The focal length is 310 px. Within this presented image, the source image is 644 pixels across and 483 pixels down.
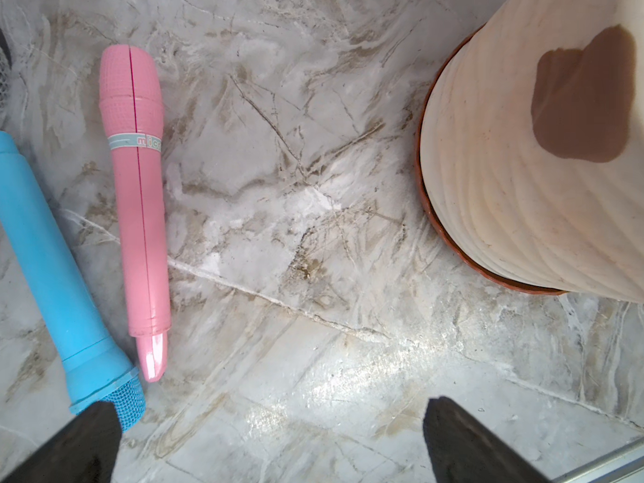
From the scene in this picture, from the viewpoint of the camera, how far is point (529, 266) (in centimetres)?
21.1

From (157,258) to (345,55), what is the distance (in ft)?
0.741

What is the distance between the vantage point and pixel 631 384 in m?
0.332

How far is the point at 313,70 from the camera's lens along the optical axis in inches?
10.78

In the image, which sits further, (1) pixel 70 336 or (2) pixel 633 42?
(1) pixel 70 336

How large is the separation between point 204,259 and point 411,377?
203 millimetres

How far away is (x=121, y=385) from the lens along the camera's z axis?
0.683ft

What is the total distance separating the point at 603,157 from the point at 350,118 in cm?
18.0

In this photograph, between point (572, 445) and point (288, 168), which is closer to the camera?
point (288, 168)

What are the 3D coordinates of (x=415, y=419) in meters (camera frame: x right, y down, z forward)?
(0.078, 0.145, 0.292)

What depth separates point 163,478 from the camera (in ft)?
0.813

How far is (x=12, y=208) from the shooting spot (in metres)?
0.198

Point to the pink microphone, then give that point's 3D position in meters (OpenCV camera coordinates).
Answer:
[138,197], at (-0.136, -0.030, 0.213)

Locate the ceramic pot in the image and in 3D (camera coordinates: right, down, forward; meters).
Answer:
[559, 236], at (0.112, -0.002, 0.172)

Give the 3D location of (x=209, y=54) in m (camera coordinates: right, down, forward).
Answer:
(-0.097, -0.150, 0.256)

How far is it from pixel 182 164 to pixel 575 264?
0.263 m

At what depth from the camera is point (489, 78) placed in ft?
0.615

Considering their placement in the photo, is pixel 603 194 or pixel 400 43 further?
pixel 400 43

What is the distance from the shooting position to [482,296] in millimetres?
304
